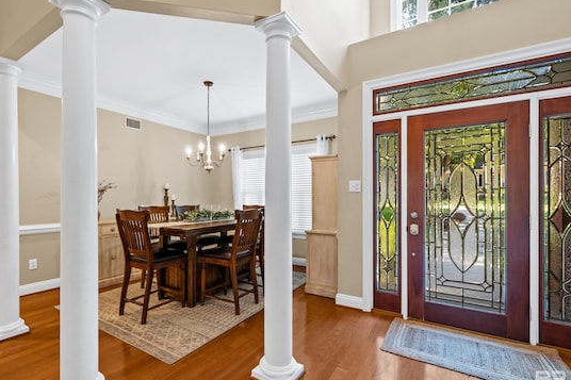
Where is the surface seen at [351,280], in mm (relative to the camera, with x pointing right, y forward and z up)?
(694, 3272, -973)

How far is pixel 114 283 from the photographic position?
3.91 metres

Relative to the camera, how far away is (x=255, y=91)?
14.0ft

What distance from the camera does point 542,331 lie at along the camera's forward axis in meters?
2.53

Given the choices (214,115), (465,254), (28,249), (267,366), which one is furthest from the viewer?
(214,115)

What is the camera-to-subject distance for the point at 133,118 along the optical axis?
15.6ft

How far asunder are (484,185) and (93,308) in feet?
10.3

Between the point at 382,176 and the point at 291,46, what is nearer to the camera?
the point at 291,46

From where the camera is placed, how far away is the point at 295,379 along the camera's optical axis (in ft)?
6.44

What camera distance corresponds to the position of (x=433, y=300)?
114 inches

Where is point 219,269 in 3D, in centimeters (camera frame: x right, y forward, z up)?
(-80, 357, -97)

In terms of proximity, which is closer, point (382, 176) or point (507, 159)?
point (507, 159)

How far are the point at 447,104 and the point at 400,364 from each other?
2.24 m

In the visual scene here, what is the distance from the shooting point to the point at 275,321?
1.98m

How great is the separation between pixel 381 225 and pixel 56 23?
319cm

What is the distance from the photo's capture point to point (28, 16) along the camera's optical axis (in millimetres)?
1983

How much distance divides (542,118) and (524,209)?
738 millimetres

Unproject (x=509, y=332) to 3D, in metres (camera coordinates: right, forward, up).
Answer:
(1.84, 2.61, -1.18)

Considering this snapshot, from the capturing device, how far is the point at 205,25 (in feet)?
8.56

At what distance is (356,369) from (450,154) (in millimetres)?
2008

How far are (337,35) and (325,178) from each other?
63.7 inches

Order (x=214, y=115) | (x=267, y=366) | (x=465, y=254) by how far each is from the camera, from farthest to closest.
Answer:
(x=214, y=115)
(x=465, y=254)
(x=267, y=366)

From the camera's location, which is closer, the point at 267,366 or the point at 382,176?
the point at 267,366
